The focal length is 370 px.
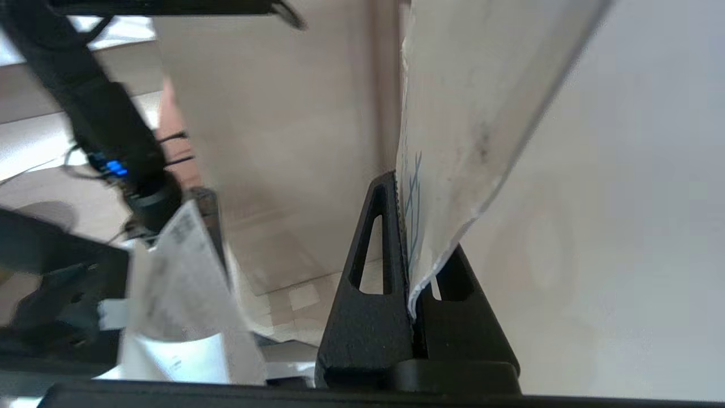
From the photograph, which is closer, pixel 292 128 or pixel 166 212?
pixel 166 212

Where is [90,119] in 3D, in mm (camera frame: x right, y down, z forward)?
(-288, -90, 384)

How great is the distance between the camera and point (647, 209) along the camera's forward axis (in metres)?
0.221

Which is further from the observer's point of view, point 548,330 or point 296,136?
point 296,136

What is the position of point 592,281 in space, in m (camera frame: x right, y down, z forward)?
(0.178, 0.060, 0.281)

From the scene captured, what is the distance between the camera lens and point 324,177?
934 mm

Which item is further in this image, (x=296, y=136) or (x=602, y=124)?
(x=296, y=136)

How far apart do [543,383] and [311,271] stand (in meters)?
0.822

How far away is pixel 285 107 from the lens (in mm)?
782

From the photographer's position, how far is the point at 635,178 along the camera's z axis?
22.3 centimetres

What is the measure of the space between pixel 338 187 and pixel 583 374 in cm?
71.7

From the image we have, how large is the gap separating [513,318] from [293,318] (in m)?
0.797

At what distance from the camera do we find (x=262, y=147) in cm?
82.0

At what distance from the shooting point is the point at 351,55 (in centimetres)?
76.0

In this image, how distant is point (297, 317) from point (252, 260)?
8.69 inches

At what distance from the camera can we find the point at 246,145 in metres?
0.805

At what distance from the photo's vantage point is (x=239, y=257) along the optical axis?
1.004m

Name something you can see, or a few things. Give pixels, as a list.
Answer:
- card [453, 113]
